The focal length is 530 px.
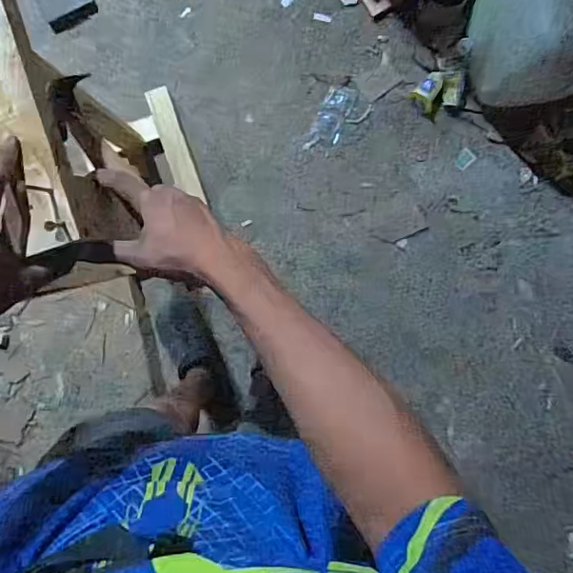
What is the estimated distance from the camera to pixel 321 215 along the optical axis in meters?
1.424

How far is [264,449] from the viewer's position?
60.9 cm

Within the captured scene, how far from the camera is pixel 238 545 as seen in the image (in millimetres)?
424

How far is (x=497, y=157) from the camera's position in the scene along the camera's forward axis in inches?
55.11

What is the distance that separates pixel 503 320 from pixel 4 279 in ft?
4.055

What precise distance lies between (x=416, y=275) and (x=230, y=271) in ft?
3.398

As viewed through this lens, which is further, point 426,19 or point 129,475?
point 426,19

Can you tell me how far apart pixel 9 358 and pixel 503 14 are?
4.881ft

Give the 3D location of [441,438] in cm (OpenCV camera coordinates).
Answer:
(39.9, 38.7, 141.4)

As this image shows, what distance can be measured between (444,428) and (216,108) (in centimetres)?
103.9

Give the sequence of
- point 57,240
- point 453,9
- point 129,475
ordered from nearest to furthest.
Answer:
point 57,240
point 129,475
point 453,9

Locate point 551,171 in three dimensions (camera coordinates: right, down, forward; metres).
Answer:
(0.697, -0.304, 1.380)

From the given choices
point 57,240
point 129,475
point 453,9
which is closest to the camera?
point 57,240

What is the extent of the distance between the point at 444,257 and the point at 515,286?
188mm

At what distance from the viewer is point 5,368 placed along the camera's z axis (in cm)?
142.5

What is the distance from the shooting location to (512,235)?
142.3 centimetres

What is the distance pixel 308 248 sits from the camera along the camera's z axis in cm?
140.2

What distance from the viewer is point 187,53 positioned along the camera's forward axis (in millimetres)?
1381

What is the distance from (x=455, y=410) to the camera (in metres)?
1.394

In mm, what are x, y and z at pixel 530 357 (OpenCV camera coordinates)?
(623, 176, 1383)

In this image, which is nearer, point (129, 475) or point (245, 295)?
point (245, 295)

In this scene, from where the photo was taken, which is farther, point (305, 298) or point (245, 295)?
point (305, 298)

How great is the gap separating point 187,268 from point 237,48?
1.144 meters
